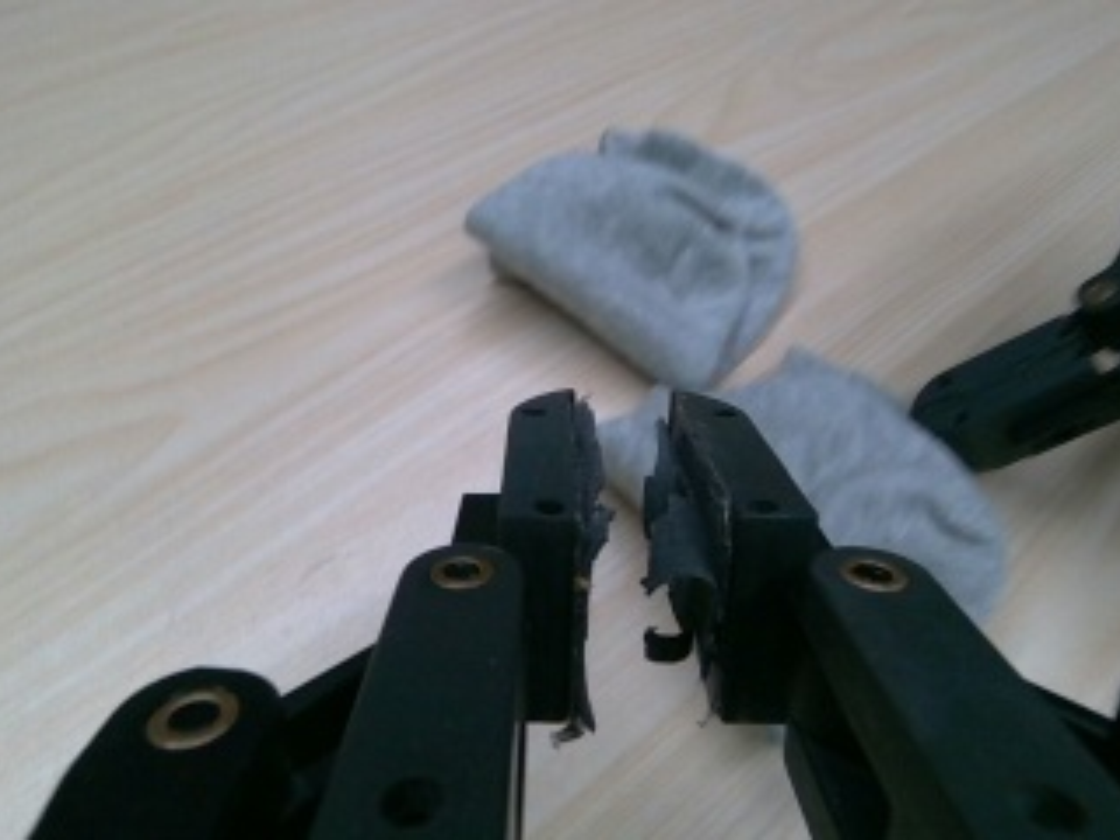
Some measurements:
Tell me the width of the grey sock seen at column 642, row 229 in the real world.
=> 7.8 cm
